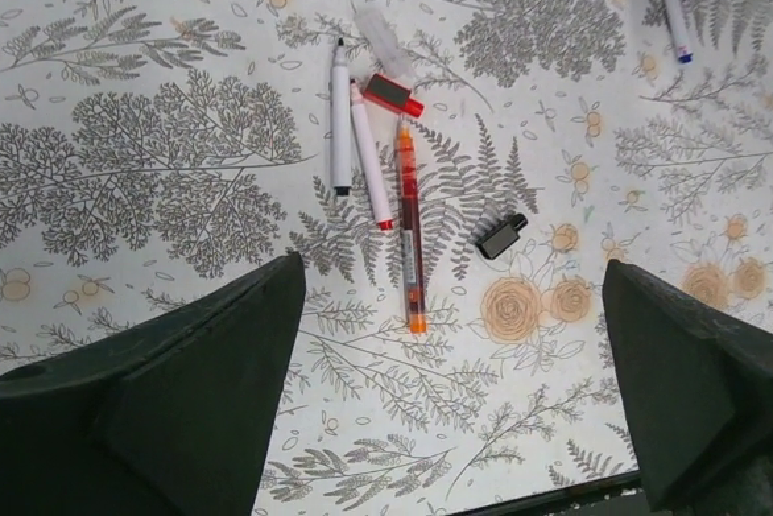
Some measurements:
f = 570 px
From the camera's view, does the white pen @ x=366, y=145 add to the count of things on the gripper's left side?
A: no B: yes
B
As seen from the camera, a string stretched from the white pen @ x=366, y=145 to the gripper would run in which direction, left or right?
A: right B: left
A
